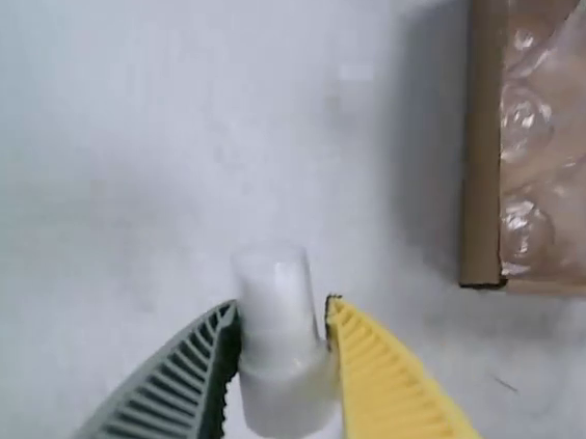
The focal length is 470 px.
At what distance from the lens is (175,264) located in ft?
0.799

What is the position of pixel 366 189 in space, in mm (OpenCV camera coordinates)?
(39, -16, 253)

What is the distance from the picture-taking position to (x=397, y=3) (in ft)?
0.901

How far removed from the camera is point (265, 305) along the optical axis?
11.3 cm

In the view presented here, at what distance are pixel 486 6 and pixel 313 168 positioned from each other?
4.62 inches

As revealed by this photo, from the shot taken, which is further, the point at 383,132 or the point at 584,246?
the point at 383,132

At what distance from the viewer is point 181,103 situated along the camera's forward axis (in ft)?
0.863

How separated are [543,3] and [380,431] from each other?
0.196 m

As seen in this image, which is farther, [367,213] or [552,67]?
[367,213]

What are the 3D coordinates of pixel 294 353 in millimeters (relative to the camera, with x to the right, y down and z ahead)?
(0, 34, 119)

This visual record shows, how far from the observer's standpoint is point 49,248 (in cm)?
24.6

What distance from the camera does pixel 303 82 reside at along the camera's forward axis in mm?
266

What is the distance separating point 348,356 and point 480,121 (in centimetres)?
17.0

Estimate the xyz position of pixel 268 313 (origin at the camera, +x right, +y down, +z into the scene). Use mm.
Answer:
(-6, 23, 114)

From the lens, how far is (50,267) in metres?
0.244

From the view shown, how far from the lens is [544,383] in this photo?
0.235 meters

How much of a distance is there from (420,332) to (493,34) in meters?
0.148

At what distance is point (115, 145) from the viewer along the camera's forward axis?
0.844ft

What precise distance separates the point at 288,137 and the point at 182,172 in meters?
0.061

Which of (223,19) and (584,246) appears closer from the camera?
(584,246)

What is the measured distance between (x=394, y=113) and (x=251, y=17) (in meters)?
0.099
